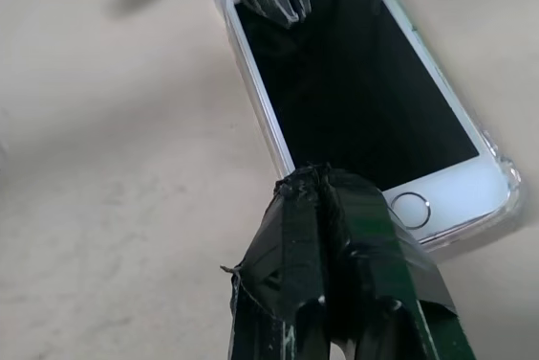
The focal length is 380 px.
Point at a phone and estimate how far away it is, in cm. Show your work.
Position in the image: (353, 95)
Edges: (275, 160), (429, 54)
Apparent span = sqrt((429 - 275)**2 + (160 - 54)**2) = 187 px
Real span ~ 5.8 cm
Distance from the camera = focal length * real span / apparent span = 380 * 5.8 / 187 = 11.8 cm
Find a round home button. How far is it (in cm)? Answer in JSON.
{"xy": [410, 206], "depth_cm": 10.0}
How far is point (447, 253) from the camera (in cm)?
9.7
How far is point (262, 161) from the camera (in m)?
0.113
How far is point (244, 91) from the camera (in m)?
0.122
